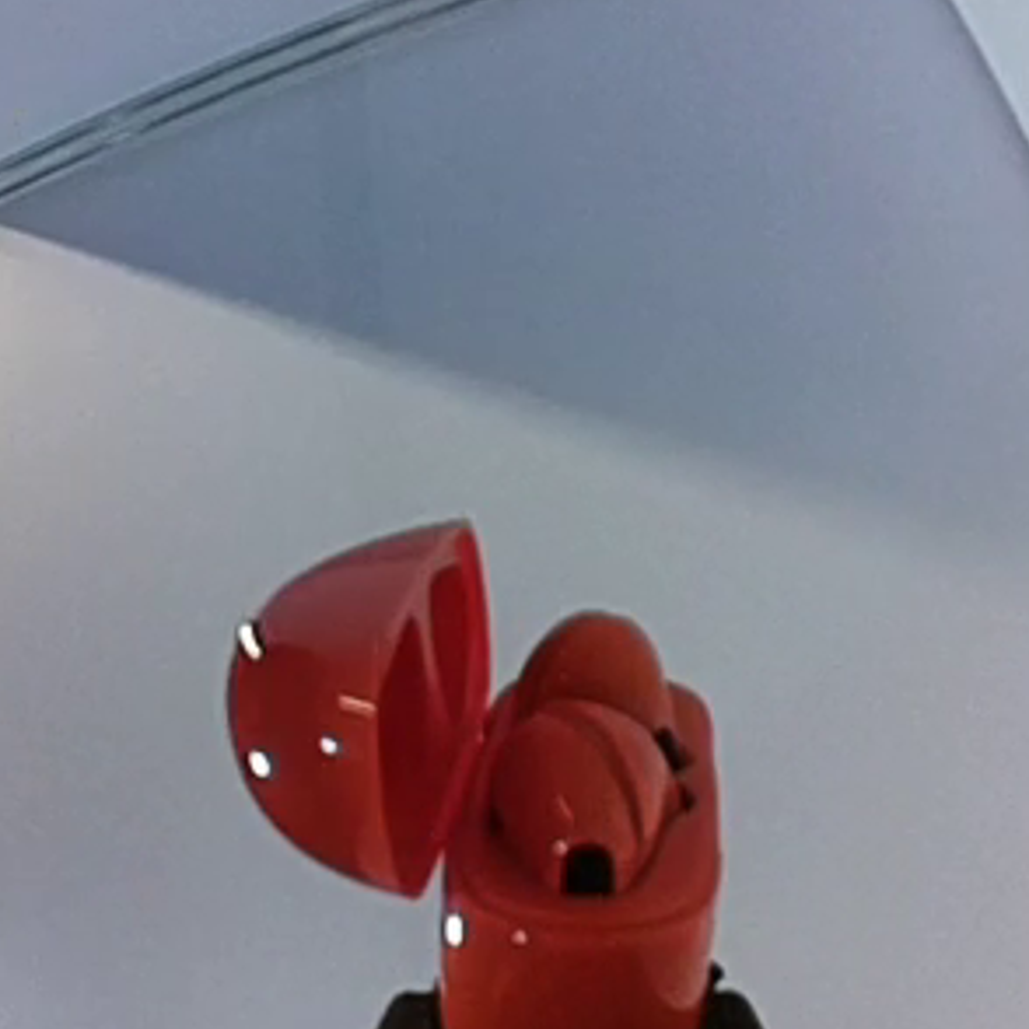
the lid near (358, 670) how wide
2.0 centimetres

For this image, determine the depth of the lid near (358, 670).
8.1 centimetres

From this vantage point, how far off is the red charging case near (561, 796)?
8.0 centimetres

